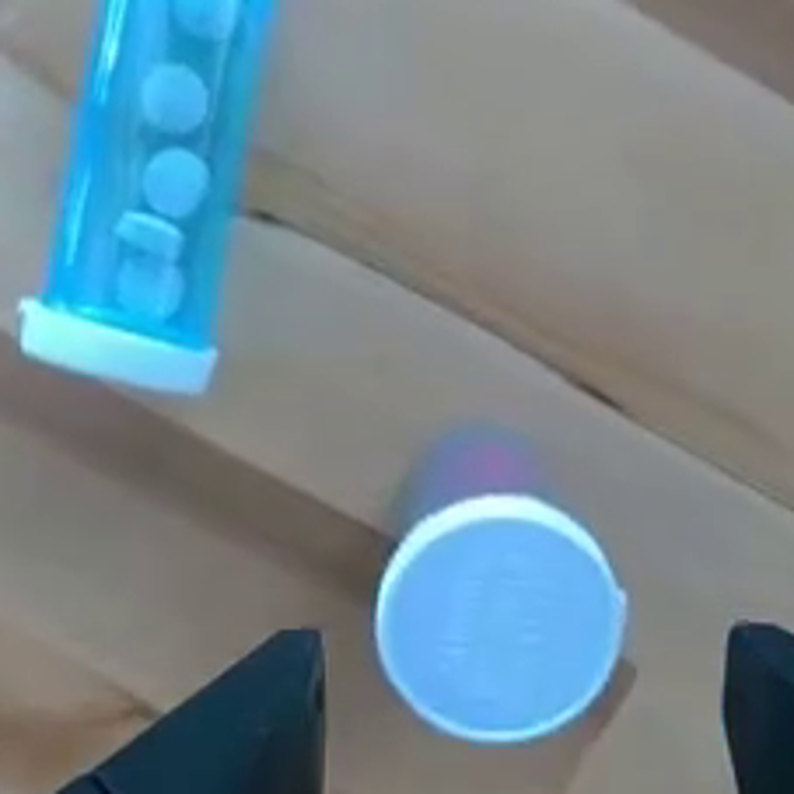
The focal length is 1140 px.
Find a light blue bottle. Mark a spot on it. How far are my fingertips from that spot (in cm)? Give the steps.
Where the fingertips would meet: pixel (547, 669), depth ≈ 10.9 cm
Light blue bottle: pixel (120, 316), depth ≈ 16.1 cm
Ahead = object depth - fingertip depth = 16.1 - 10.9 = 5.2 cm
Right of the fingertips ≈ -5.6 cm
Down from the fingertips ≈ -4.1 cm
Straight-line distance = sqrt(ahead^2 + right^2 + down^2) = sqrt(5.2^2 + (-5.6)^2 + (-4.1)^2) = 8.7 cm
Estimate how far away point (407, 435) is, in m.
0.181
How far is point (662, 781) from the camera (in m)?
0.194
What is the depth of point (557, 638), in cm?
12.2
